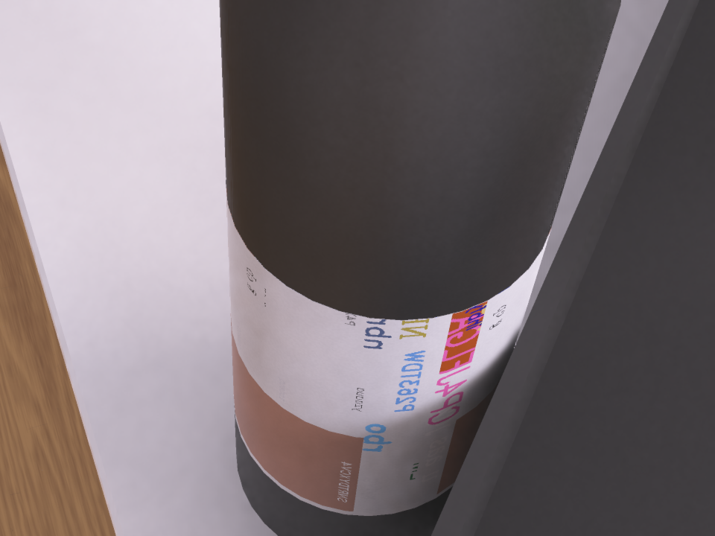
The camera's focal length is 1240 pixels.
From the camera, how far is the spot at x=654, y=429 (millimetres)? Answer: About 466 millimetres.
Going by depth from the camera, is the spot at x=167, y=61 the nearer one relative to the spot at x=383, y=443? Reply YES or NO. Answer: NO.
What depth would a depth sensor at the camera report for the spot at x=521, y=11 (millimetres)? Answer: About 238 millimetres.
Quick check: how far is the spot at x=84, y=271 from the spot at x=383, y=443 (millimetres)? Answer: About 187 millimetres.
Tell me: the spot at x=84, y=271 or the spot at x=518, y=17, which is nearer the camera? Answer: The spot at x=518, y=17.
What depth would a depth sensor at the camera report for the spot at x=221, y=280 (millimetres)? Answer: About 497 millimetres.
